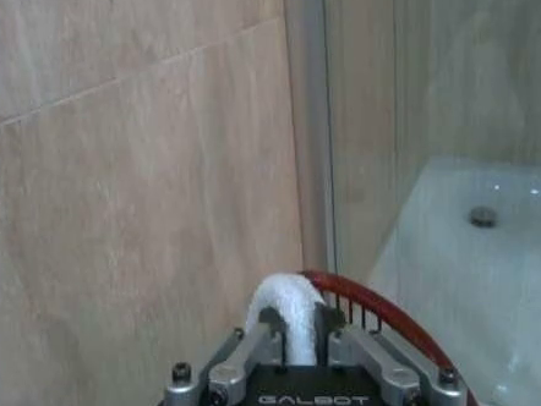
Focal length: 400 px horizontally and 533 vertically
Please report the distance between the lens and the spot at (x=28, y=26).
Close to 0.233 m.
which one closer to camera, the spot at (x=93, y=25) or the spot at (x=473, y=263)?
It's the spot at (x=93, y=25).
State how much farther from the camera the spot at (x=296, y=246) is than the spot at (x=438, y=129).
0.094 m, approximately.
